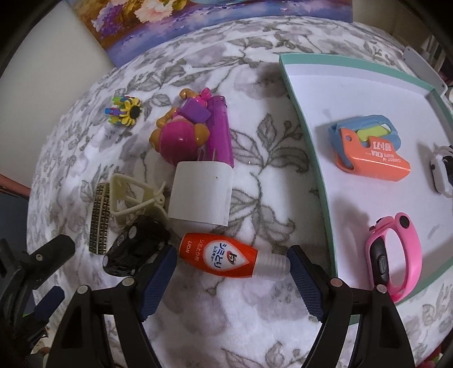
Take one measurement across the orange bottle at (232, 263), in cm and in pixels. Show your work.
True size ≈ 2.4 cm
Edges: (229, 277), (239, 241)
Size in the image = √((239 − 229)² + (277 − 241)²) = 37 px
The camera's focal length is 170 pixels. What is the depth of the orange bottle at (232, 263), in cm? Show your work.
Distance from the camera = focal length × true size / size in the image = 170 × 2.4 / 37 = 11.0 cm
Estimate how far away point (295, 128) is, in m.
0.133
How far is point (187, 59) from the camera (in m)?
0.182
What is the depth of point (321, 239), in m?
0.111
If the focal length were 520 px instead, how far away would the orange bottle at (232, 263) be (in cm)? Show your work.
Distance from the camera = focal length × true size / size in the image = 520 × 2.4 / 37 = 33.7 cm
